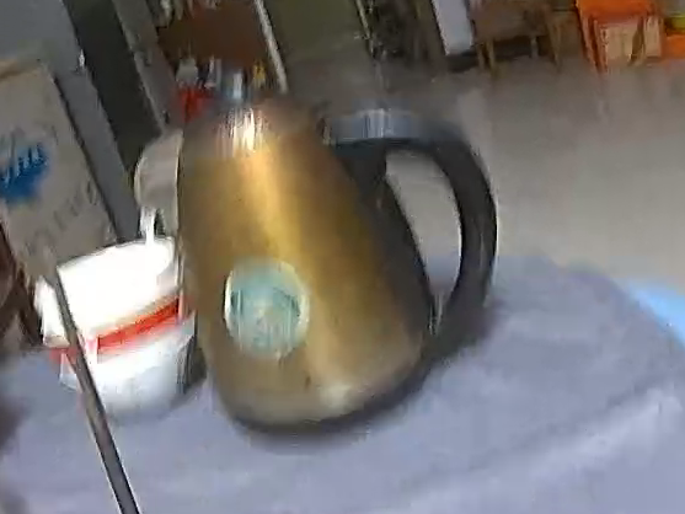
Depth reading at the brass kettle?
(A) 1.639 m
(B) 0.847 m
(C) 0.438 m
(D) 3.173 m

(C)

Before I do anything, I need to know how wide the brass kettle is.
(A) 0.200 m
(B) 0.503 m
(C) 0.126 m
(D) 0.317 m

(A)

